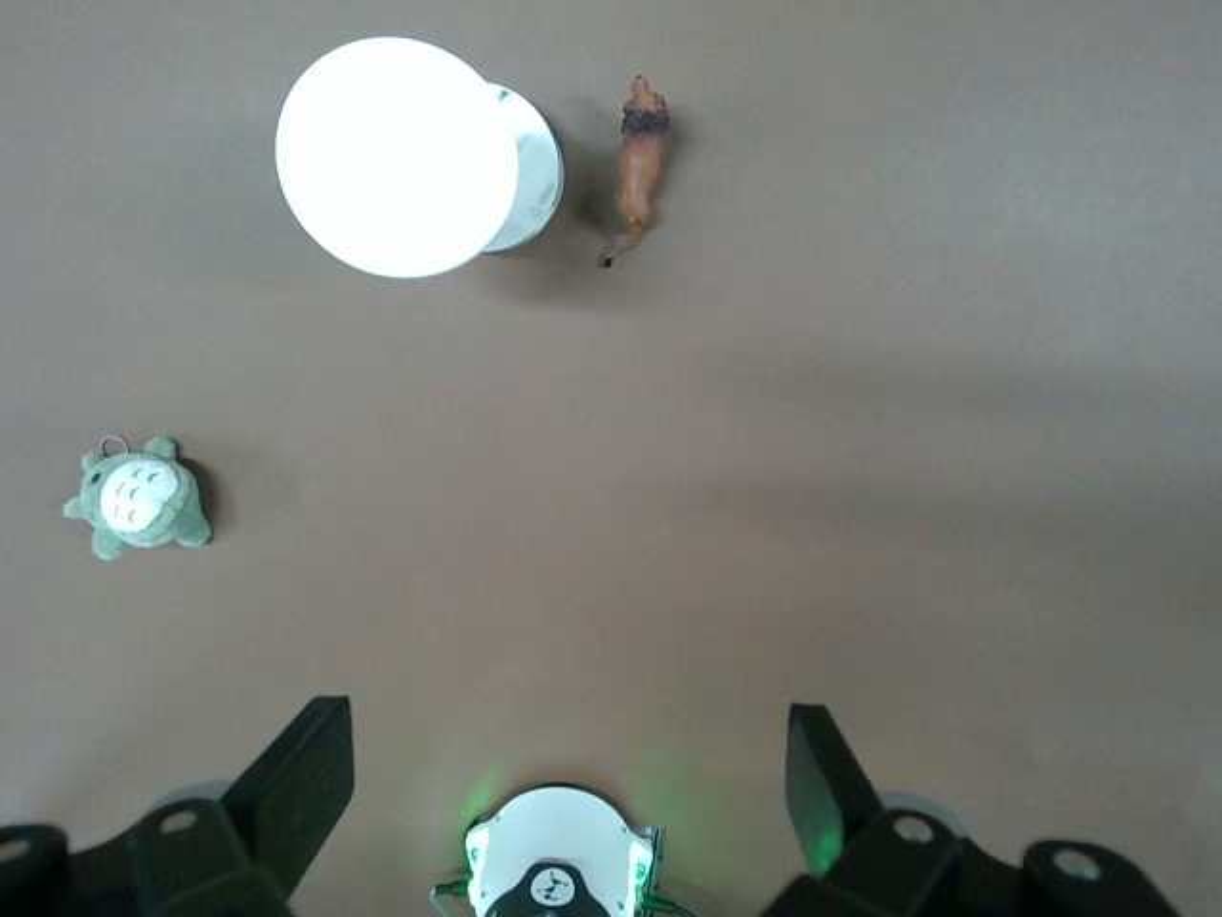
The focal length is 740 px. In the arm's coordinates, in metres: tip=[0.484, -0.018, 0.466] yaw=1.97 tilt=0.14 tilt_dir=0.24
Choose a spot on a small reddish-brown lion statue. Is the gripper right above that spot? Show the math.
Small reddish-brown lion statue: pixel (642, 161)
Where the gripper would land: (617, 412)
Gap right in the picture ≈ 0.022 m
Gap up in the picture ≈ 0.187 m
Picture right, in the arm's axes = (cos(yaw), sin(yaw)) = (cos(1.97), sin(1.97)) = (-0.389, 0.921)
Picture up, in the arm's axes = (-sin(yaw), cos(yaw)) = (-0.921, -0.389)
Move = gap right × picture right + gap up × picture up = 0.022 × (-0.389, 0.921) + 0.187 × (-0.921, -0.389) = (-0.181, -0.052) m
New position = tip + move = (0.484, -0.018) + (-0.181, -0.052) = (0.303, -0.070) m
Length of the move = √((-0.181)² + (-0.052)²) = 0.188 m
Lined up (within 0.02 m)? 0.188 ≥ 0.02, so no
